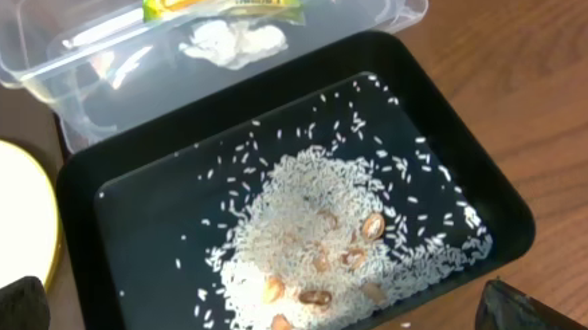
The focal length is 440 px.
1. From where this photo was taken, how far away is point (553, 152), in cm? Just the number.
31.8
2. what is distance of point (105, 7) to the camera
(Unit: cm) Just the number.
36.1
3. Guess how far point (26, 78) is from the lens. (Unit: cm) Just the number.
24.9
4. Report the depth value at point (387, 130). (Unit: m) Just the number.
0.331
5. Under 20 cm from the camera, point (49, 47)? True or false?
false
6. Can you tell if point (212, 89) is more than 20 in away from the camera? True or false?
false
